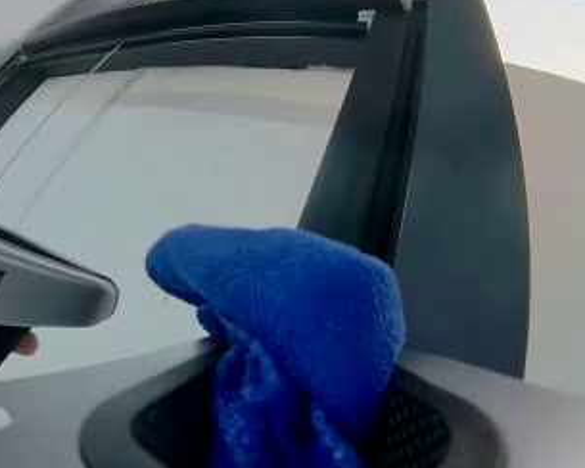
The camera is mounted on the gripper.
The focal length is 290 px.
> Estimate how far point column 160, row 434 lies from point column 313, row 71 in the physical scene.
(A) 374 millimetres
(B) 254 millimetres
(A) 374 millimetres
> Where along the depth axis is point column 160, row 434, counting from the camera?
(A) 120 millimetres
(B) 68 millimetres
(B) 68 millimetres
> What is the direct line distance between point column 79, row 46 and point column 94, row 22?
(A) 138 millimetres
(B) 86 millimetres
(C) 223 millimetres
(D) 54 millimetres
(D) 54 millimetres
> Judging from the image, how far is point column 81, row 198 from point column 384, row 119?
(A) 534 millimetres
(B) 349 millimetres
(B) 349 millimetres
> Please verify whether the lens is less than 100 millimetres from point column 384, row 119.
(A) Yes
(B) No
(B) No
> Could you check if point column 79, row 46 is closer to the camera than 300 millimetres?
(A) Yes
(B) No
(B) No
